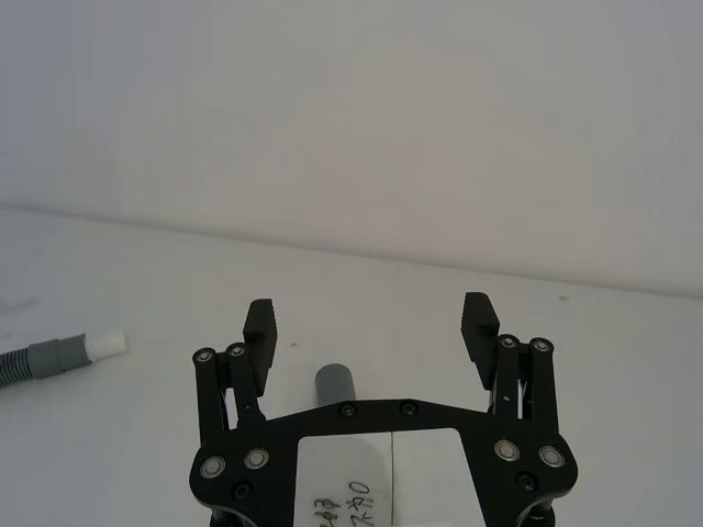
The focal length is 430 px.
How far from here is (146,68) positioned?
40.3cm

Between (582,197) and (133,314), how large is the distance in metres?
0.42

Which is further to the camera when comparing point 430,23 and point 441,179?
point 441,179

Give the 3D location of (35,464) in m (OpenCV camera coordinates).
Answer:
(-0.194, 0.123, 0.261)

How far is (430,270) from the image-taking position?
45.4cm

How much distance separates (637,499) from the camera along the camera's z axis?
0.855 feet

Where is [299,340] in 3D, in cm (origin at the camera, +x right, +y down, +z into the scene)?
(-4.5, 6.5, 36.0)

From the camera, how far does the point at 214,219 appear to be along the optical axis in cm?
48.8

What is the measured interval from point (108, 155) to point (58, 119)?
0.06 m

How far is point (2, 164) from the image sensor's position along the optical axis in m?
0.49

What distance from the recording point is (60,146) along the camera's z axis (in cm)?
46.6

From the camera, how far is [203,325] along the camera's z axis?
370 mm

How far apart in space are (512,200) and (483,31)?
155 mm

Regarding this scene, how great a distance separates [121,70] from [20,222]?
231 mm

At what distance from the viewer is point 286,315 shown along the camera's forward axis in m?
0.39

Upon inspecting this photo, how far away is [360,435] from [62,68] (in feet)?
1.57

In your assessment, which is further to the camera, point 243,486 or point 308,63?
point 308,63

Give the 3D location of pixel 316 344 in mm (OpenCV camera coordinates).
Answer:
(-30, 67, 357)

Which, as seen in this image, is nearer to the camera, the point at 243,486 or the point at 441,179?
the point at 243,486

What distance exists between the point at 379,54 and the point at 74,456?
369 millimetres

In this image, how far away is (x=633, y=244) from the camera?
425 mm

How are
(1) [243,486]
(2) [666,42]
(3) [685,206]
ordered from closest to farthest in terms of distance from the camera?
1. (1) [243,486]
2. (2) [666,42]
3. (3) [685,206]

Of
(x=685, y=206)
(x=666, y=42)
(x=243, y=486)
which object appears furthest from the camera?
(x=685, y=206)
